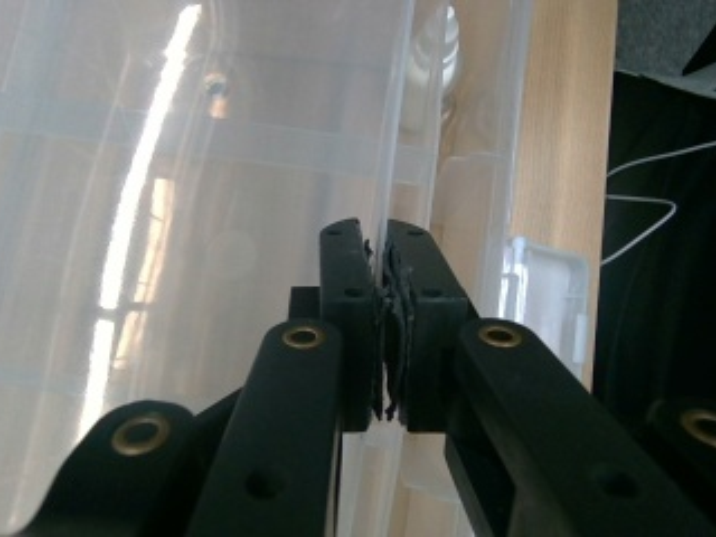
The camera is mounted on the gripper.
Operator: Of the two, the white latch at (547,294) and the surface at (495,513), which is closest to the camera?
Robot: the surface at (495,513)
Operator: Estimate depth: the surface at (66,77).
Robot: 7.8 in
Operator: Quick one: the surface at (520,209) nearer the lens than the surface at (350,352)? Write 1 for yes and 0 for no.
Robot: 0
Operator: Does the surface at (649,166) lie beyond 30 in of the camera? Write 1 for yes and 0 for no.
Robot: 0
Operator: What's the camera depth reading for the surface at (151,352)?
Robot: 7.5 in
